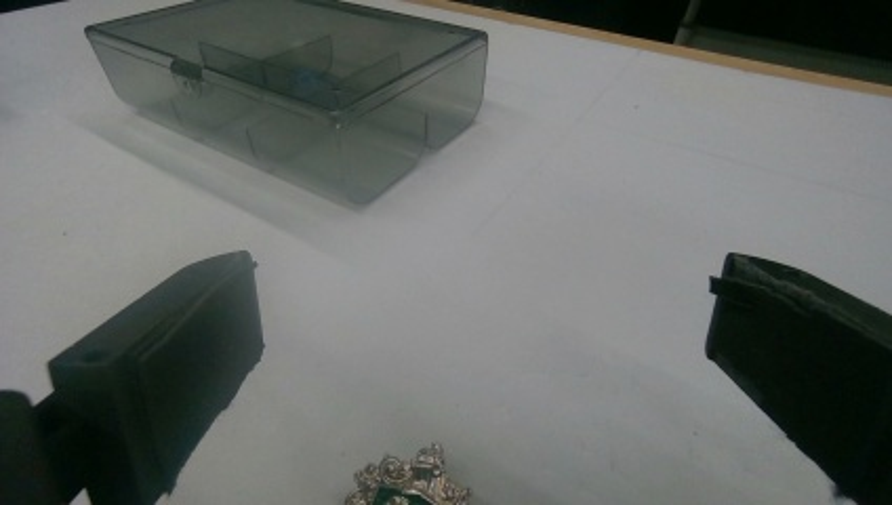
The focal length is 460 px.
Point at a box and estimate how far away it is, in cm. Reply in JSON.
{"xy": [257, 97], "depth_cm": 19.2}
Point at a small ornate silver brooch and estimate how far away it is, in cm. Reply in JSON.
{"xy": [398, 482], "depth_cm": 11.2}
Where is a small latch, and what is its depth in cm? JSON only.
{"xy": [184, 70], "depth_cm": 20.8}
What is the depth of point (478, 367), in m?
0.150
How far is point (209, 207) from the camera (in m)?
0.208
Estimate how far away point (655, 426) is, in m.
0.137
